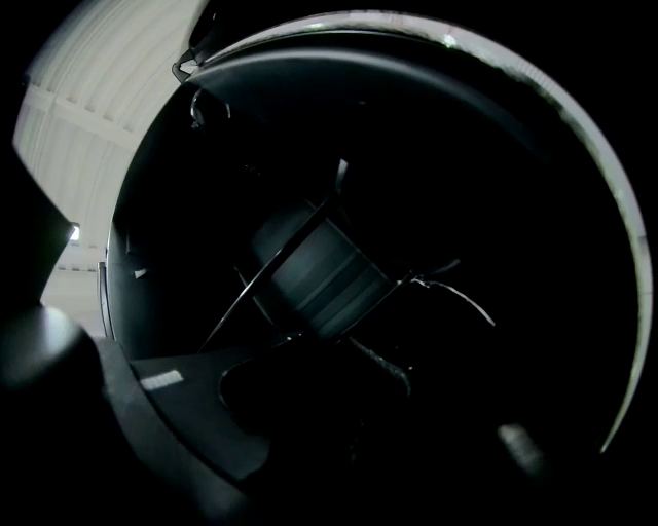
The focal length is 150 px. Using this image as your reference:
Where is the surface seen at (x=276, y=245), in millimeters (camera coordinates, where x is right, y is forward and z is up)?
(-137, 377, 38)

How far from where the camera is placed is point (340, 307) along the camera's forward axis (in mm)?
326

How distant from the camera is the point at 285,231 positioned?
37.1cm

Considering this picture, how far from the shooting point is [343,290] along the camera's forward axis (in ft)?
1.072

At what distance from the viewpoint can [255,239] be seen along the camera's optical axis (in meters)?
0.395

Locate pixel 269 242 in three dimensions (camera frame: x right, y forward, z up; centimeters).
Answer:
(-15.6, 38.2, 4.4)

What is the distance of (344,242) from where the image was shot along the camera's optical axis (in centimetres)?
33.0

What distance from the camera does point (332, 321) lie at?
328 mm

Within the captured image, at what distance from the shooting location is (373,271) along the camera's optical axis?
31.4 centimetres

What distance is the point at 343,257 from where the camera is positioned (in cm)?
33.0

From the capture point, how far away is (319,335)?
33.3 centimetres
